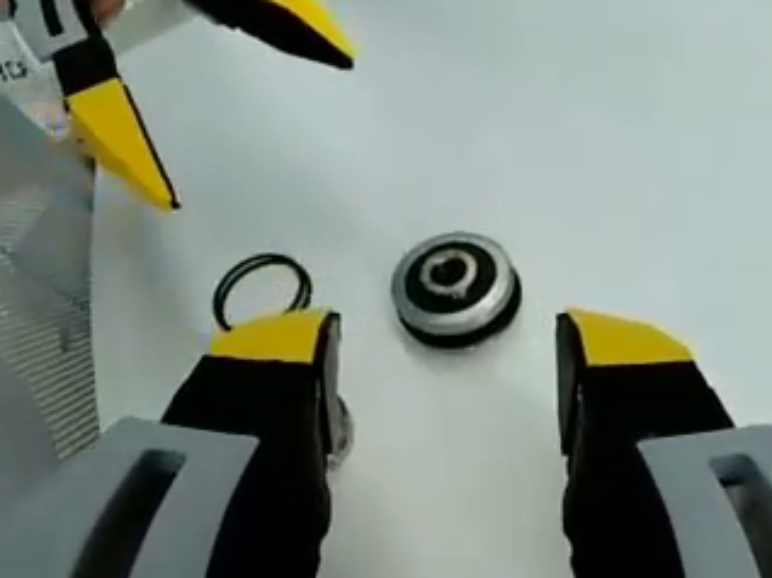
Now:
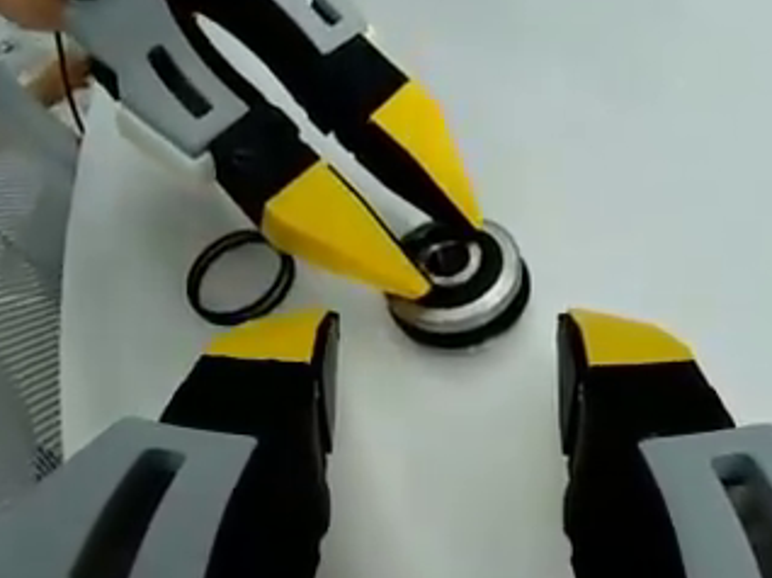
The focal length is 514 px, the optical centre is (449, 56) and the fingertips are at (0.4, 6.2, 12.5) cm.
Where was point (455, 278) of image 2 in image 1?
[454, 286]
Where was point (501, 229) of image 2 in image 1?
[492, 242]
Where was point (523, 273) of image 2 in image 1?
[515, 280]
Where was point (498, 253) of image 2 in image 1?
[492, 263]
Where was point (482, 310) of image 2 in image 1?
[480, 313]
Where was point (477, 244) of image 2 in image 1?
[472, 255]
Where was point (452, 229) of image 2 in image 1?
[450, 242]
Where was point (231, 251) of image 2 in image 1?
[254, 272]
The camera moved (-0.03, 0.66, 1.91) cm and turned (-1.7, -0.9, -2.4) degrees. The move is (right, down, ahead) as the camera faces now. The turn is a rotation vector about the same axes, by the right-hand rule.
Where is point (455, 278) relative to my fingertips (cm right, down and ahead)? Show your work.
In image 1: (454, 286)
Lens distortion: too large to triangulate
Depth by eye ≈ 13.5 cm
Right of the camera ≈ 0.2 cm
Down from the camera ≈ 6.2 cm
Offset = (right, down, depth) − fingertips = (0.2, 6.2, 13.5) − (0.4, 6.2, 12.5) = (-0.2, 0.0, 1.0) cm
Between the fingers? maybe
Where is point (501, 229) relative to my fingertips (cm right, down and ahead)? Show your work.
In image 1: (492, 242)
Lens distortion: small
With the camera's turn undone = (492, 242) rotated by (1.7, 0.9, 2.4) degrees = (492, 227)
Parallax in x = 492 − 501 = -9 px, too small to triangulate
Depth by eye ≈ 15.0 cm
Right of the camera ≈ 1.6 cm
Down from the camera ≈ 5.3 cm
Offset = (right, down, depth) − fingertips = (1.6, 5.3, 15.0) − (0.4, 6.2, 12.5) = (1.2, -0.9, 2.5) cm
Between the fingers? no
